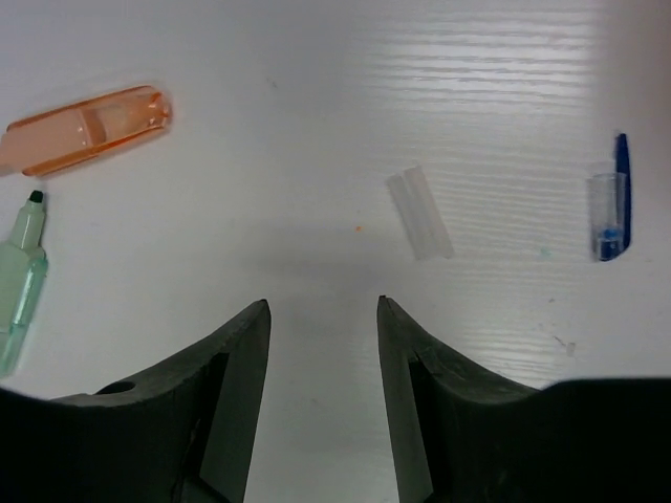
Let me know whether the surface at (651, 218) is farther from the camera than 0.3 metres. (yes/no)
no
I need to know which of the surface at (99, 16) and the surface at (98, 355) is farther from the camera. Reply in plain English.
Comparing the surface at (99, 16) with the surface at (98, 355), the object at greater depth is the surface at (98, 355).
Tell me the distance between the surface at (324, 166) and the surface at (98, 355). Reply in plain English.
The estimated distance from the surface at (98, 355) to the surface at (324, 166) is 0.165 metres.
